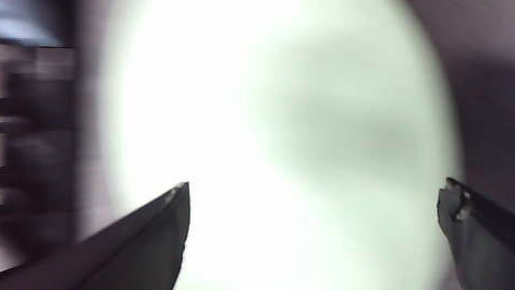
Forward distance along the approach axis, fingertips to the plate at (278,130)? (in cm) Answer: About 10.0 cm, forward only.
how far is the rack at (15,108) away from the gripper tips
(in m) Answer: 0.332 m away.
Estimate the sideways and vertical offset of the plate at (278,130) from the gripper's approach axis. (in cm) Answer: Move the gripper 1.9 cm left and 2.6 cm down.
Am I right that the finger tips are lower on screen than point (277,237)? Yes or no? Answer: No.
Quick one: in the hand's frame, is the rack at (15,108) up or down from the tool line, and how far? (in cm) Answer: For the arm to point straight at the rack at (15,108), its up/down shift in the gripper frame is 6.8 cm down.
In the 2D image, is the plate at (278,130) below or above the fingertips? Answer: The plate at (278,130) appears above the fingertips in the 2D image.
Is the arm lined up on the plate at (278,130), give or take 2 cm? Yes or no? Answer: no
